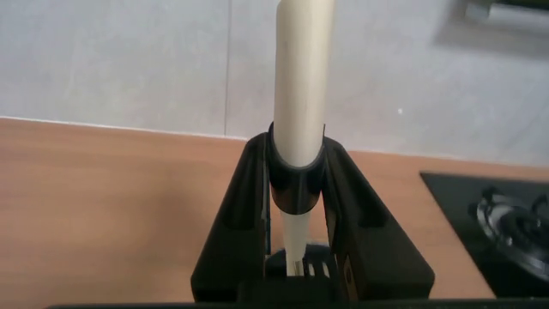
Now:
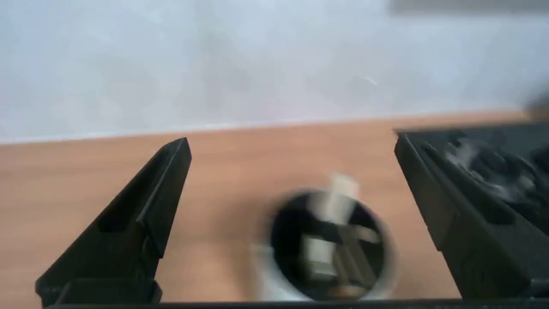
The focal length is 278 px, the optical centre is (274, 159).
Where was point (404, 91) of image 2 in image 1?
[437, 130]
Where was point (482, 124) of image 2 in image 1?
[520, 181]
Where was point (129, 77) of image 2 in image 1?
[143, 67]
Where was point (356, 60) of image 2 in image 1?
[390, 88]
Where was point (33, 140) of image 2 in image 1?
[34, 116]
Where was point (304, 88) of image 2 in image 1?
[328, 109]
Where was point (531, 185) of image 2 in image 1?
out of view
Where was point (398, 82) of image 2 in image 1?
[432, 119]
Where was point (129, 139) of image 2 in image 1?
[131, 132]
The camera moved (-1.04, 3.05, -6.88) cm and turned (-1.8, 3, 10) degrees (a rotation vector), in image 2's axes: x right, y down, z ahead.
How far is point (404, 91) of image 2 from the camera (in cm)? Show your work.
Match in image 1: (437, 130)
Lens distortion: small
Without the rotation = (437, 130) rotated by (1.8, -3, -10) degrees = (411, 96)
Disparity in x = 411 − 404 = 7 px, too small to triangulate
Depth ≈ 86.9 cm
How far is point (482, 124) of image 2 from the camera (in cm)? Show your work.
Match in image 1: (520, 181)
Lens distortion: small
Without the rotation = (520, 181) rotated by (1.8, -3, -10) degrees = (495, 132)
Disparity in x = 495 − 482 = 13 px
Pixels from centre = 495 − 274 = 221 px
Depth = (focal length × move right − pixels from centre × move ahead) ÷ disparity = (278 × (-1.04) − 221 × (-6.88)) ÷ 13 = (-289.12 − (-1520.48)) ÷ 13 = 1231.36 ÷ 13 = 94.7 cm
